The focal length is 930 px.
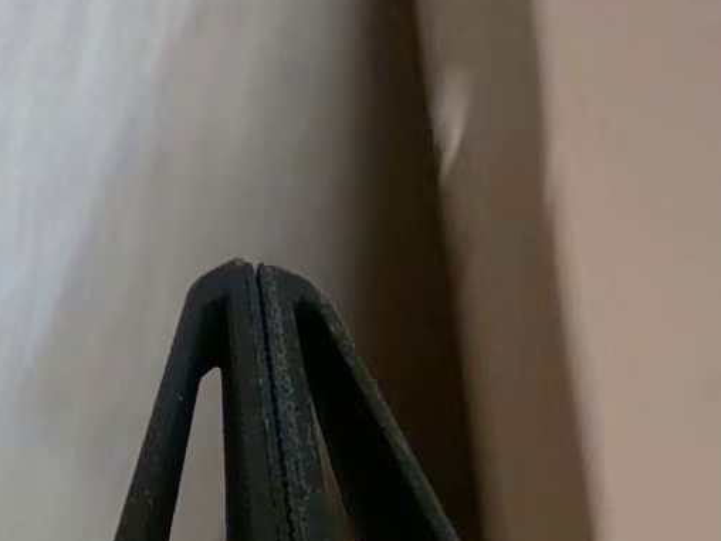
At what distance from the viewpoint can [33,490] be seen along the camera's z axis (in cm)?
20.2

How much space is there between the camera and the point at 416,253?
29.8 cm

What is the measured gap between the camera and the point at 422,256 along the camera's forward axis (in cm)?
30.0

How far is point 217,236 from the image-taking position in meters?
0.233

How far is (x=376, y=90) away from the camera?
0.274 m

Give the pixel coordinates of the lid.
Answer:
[700, 281]

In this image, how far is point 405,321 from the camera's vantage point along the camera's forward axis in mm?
296
